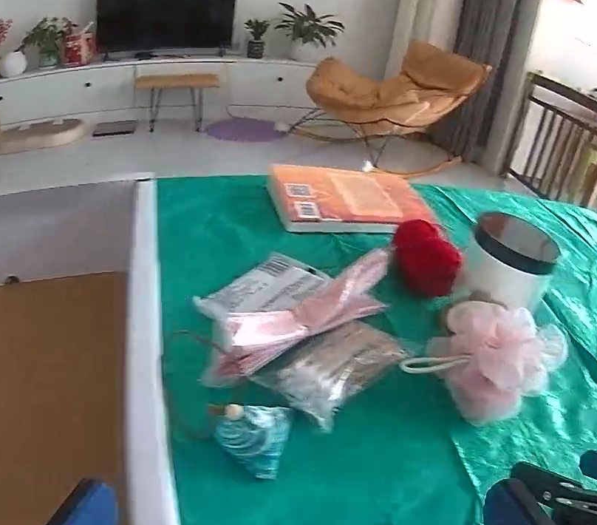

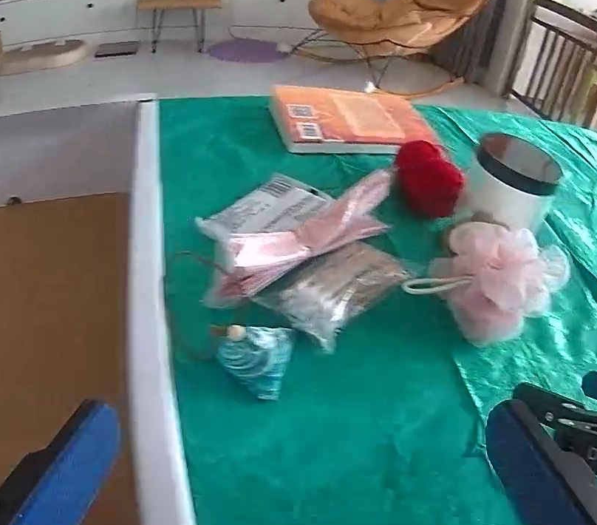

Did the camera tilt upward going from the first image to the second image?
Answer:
no
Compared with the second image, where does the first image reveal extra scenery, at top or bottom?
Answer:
top
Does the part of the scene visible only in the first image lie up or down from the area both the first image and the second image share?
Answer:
up
